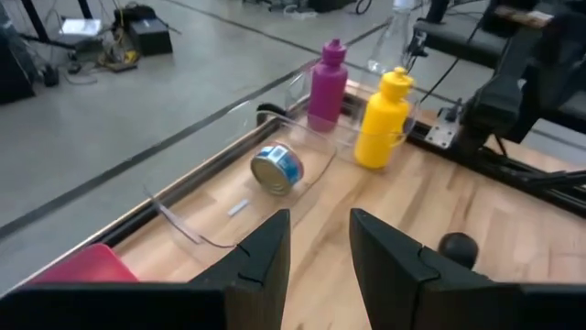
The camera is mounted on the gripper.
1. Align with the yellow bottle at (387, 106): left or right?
Right.
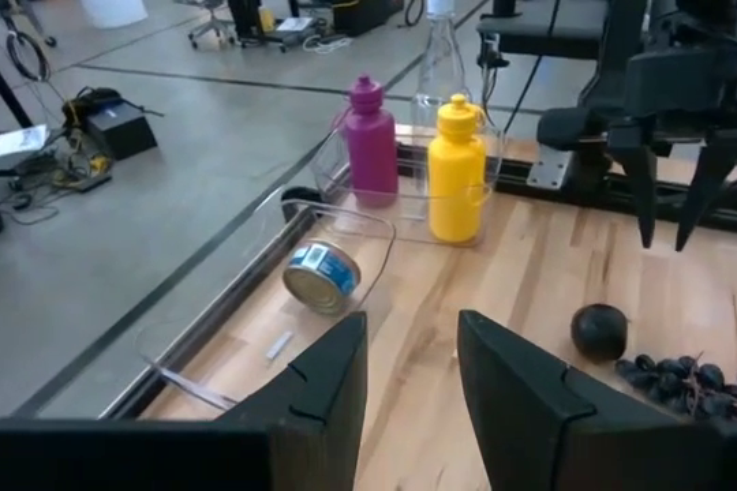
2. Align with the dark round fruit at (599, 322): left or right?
Right.
